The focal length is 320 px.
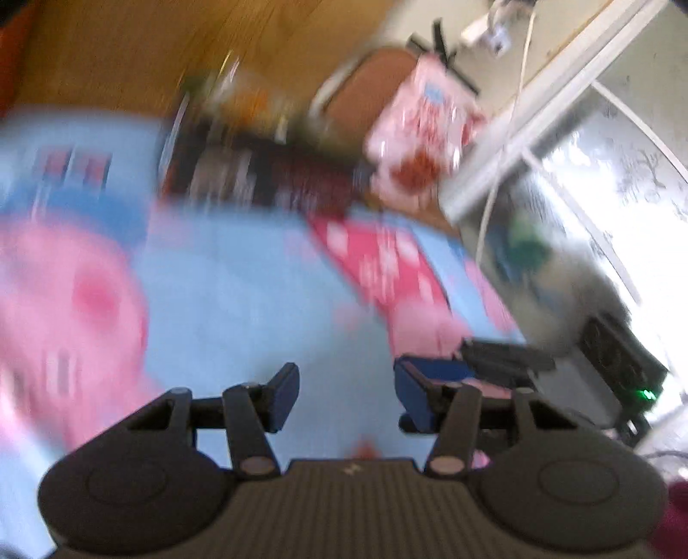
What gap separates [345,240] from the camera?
0.338 metres

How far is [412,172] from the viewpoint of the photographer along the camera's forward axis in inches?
18.33

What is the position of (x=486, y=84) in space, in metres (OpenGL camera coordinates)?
(0.267, 0.414, -0.490)

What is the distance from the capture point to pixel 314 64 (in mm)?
345

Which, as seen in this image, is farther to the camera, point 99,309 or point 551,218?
point 551,218

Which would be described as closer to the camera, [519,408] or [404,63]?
[519,408]

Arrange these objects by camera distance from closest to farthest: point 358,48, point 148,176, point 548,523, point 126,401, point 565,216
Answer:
point 548,523
point 126,401
point 148,176
point 358,48
point 565,216

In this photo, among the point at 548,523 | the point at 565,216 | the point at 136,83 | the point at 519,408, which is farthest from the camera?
the point at 565,216

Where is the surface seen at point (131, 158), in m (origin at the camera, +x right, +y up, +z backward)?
(-0.199, 0.123, -0.219)

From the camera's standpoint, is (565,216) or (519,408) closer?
(519,408)

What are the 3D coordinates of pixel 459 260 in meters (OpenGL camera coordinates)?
(0.184, 0.057, -0.520)

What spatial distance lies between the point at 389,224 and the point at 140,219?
0.321m

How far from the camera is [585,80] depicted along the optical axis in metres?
0.443

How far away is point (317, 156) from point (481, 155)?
1.775 ft

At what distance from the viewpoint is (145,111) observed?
0.280 m

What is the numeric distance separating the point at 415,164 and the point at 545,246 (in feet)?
1.187

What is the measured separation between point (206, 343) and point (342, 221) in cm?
22.1

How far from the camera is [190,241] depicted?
209 millimetres

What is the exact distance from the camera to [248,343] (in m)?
0.191

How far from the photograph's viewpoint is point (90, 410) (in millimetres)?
107

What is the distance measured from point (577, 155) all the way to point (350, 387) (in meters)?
0.675

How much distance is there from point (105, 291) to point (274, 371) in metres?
0.117

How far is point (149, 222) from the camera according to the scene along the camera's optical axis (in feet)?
0.640
